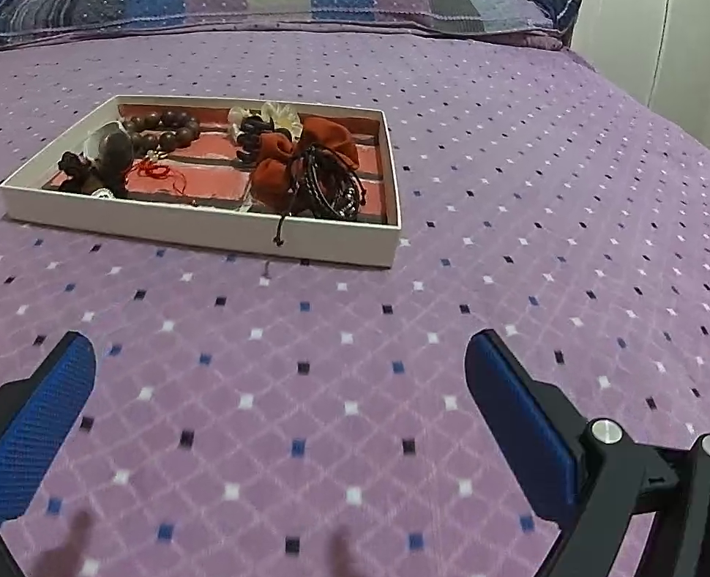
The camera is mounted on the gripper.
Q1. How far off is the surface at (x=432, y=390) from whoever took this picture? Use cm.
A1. 24.6

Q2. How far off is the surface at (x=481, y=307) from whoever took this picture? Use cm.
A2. 30.2

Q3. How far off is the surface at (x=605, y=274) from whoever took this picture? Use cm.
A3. 33.9

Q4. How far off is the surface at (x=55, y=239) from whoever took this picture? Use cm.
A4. 30.2

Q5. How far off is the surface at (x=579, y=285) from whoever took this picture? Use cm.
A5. 32.5

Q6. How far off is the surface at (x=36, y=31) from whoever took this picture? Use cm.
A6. 85.6

